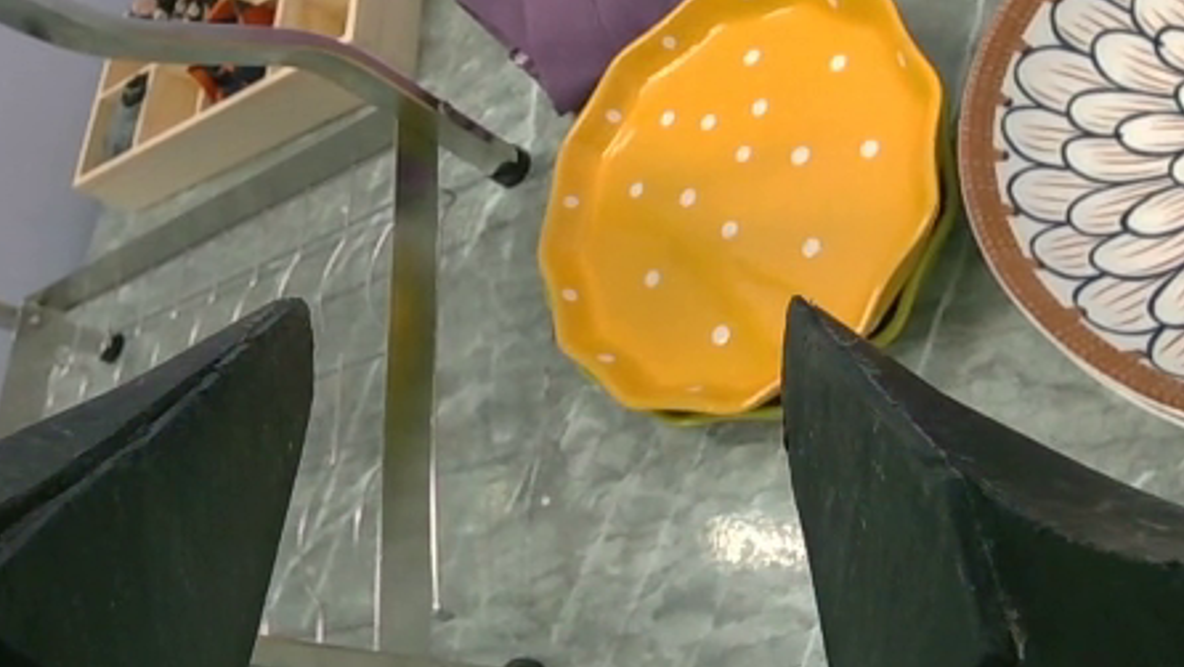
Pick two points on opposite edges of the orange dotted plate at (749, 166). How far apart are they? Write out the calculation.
True size: about 18.9 cm
Opposite edges: (554, 317), (924, 63)
Size in the image = sqrt((924 - 554)^2 + (317 - 63)^2) = 449 px
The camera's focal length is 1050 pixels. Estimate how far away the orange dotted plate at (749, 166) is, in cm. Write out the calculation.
Distance = focal length * true size / size in the image = 1050 * 18.9 / 449 = 44.2 cm
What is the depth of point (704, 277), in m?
0.434
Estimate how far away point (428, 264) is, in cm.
42.7
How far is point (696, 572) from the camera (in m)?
0.412
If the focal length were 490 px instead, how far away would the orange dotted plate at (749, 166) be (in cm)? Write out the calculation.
Distance = focal length * true size / size in the image = 490 * 18.9 / 449 = 20.6 cm
